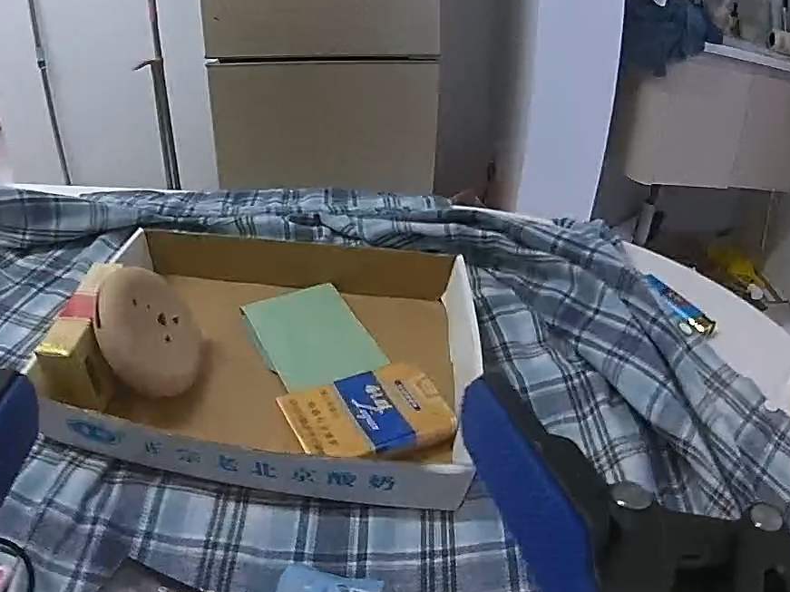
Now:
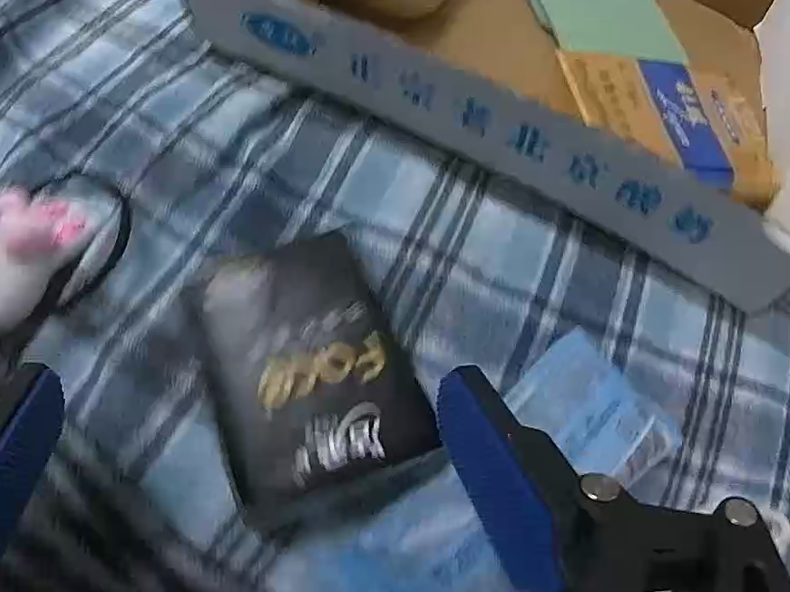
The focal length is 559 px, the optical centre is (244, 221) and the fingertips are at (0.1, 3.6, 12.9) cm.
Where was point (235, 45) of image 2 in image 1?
[64, 438]
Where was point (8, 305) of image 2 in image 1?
out of view
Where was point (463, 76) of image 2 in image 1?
[215, 444]
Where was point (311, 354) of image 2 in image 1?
out of view
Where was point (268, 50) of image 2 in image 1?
[87, 440]
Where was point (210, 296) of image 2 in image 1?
out of view
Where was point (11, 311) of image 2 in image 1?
out of view
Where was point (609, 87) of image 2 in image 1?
[316, 411]
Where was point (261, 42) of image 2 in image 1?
[82, 436]
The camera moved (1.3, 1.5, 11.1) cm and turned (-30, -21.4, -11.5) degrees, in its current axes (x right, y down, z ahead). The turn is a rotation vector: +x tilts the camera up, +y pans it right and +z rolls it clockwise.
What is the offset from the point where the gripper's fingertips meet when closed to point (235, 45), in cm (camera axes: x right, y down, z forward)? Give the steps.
Match in image 1: (64, 438)
Lens distortion: too large to triangulate
Depth: about 20.6 cm
Right of the camera: about -0.3 cm
Down from the camera: about -6.7 cm
From the fingertips = (right, down, depth) - fingertips = (-0.3, -6.7, 20.6) - (0.1, 3.6, 12.9) = (-0.4, -10.3, 7.7) cm
Is that point where the fingertips would close? no
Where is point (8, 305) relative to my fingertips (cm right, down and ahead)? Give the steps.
Match in image 1: out of view, so can't triangulate
Depth: about 14.9 cm
Right of the camera: about -6.8 cm
Down from the camera: about 2.4 cm
From the fingertips = (right, down, depth) - fingertips = (-6.8, 2.4, 14.9) - (0.1, 3.6, 12.9) = (-6.9, -1.2, 2.0) cm
Is that point where the fingertips would close? no
